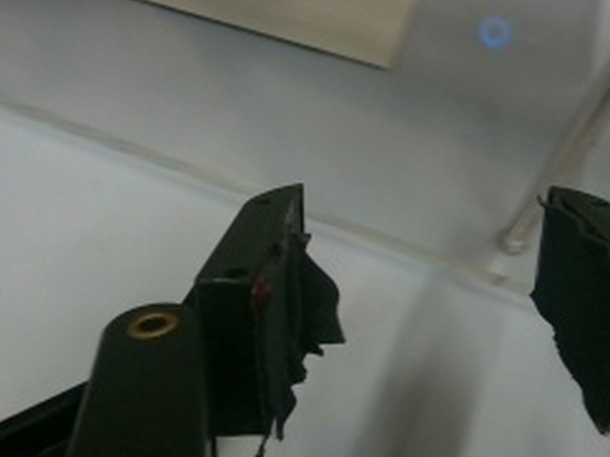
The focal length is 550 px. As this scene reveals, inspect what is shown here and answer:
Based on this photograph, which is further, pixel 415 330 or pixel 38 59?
pixel 38 59

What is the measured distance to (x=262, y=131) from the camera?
186 millimetres

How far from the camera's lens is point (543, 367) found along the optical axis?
0.139 m

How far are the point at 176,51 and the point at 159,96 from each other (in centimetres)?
2.5

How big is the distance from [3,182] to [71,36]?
7.0cm

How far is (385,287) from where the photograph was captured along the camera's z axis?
0.499 ft

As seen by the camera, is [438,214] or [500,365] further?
[438,214]

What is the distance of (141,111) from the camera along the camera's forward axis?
0.189 metres

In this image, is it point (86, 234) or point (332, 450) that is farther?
point (86, 234)

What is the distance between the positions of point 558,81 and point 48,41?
0.640 feet

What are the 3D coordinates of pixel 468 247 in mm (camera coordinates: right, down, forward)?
(50, 6, 160)

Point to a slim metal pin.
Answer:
[581, 136]

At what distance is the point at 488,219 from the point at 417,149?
1.39 inches

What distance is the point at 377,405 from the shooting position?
13.4 cm

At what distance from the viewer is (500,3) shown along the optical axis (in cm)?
23.9

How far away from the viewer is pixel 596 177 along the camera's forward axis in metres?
0.176

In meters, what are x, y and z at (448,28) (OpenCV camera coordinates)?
(0.061, -0.086, 0.225)

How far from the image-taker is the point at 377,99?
197 millimetres
